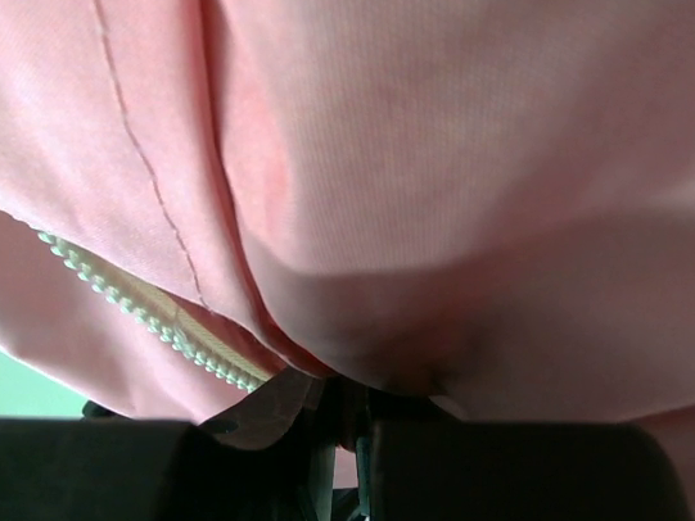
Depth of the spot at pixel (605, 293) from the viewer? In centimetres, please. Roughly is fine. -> 7 centimetres
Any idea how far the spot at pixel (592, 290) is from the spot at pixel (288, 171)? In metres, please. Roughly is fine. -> 0.05 metres
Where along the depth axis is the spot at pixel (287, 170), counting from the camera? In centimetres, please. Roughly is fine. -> 6 centimetres
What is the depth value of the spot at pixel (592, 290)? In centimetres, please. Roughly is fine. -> 7 centimetres
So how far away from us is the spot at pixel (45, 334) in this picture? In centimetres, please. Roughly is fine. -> 15 centimetres
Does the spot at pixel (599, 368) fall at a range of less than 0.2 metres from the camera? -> yep
